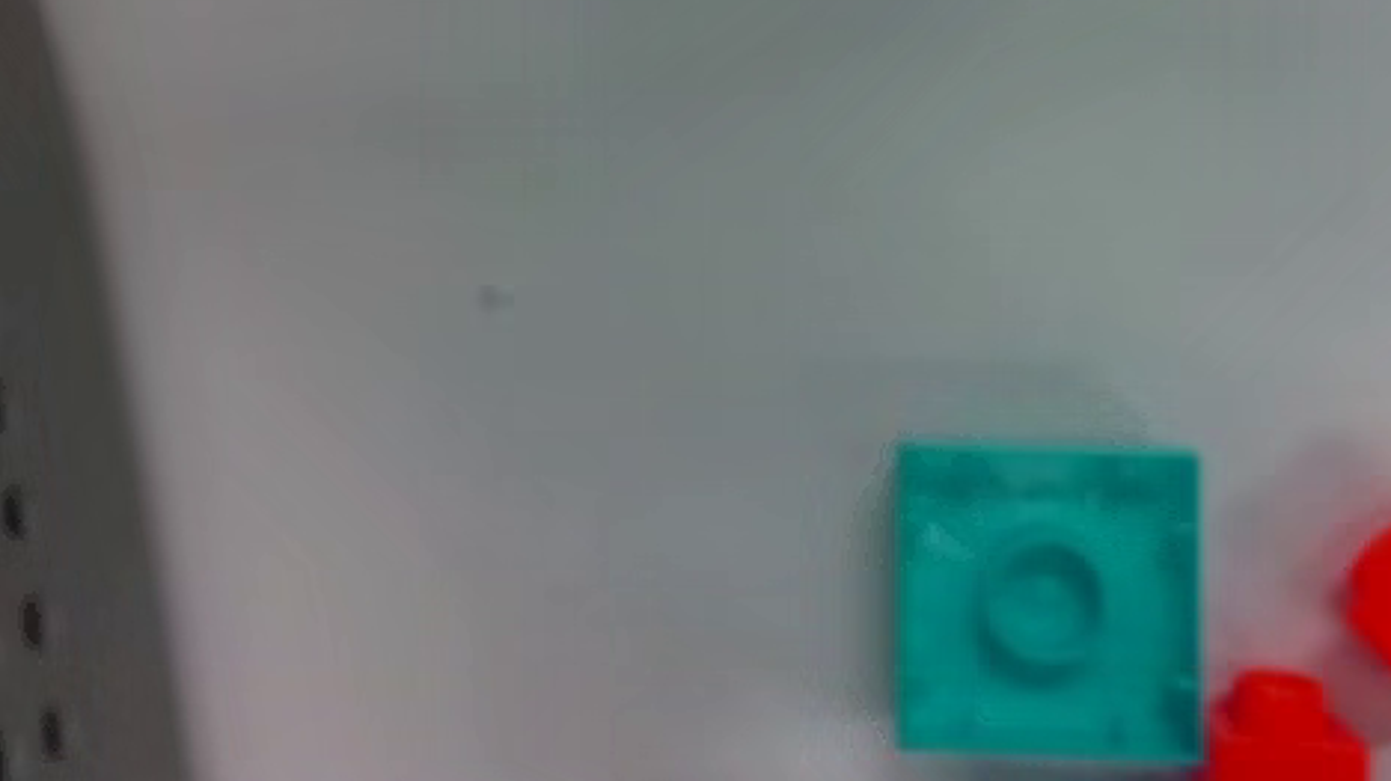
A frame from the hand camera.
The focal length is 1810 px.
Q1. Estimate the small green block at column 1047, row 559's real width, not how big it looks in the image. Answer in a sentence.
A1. To grasp the small green block at column 1047, row 559, the gripper must open about 0.032 m.

